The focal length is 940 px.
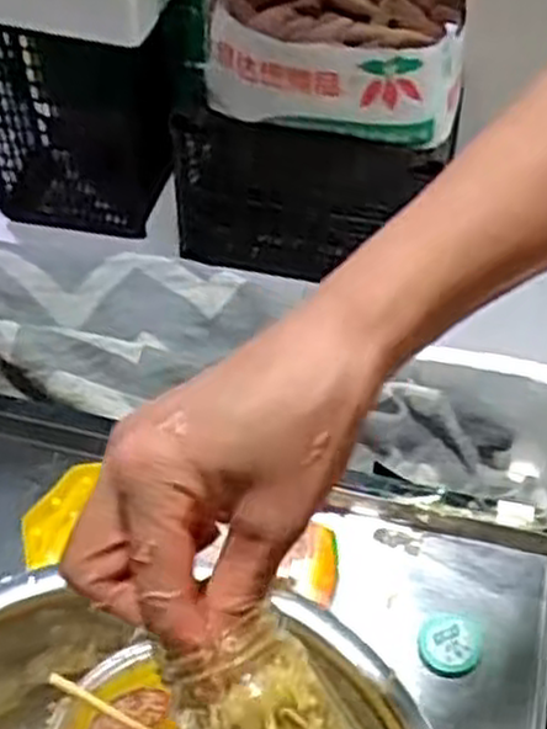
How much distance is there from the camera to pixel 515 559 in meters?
0.767

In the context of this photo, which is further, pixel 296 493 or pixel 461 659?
pixel 461 659

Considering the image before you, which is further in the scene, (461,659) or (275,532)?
(461,659)

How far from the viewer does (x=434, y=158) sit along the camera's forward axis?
200.7 cm

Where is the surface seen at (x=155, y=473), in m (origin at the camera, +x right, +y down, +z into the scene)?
(-0.034, 0.033, 0.282)

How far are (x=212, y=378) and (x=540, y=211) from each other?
0.130 metres

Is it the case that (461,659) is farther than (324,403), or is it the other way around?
(461,659)

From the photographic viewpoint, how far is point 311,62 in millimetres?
1842

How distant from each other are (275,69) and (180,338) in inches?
30.15

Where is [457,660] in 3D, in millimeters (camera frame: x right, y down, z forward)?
(143, 230, 700)

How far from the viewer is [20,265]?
1335mm

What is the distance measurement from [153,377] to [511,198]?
0.961 meters

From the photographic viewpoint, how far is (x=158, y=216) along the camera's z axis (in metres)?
2.323

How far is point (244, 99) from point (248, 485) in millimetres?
1764

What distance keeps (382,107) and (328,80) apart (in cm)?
12.4

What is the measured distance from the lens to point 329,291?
30.9cm

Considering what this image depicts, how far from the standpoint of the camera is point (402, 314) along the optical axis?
297 mm

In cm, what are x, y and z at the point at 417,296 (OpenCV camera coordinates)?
(4.6, -2.1, 29.8)

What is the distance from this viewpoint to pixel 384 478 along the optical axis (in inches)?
30.88

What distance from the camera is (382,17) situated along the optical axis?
200.4 cm
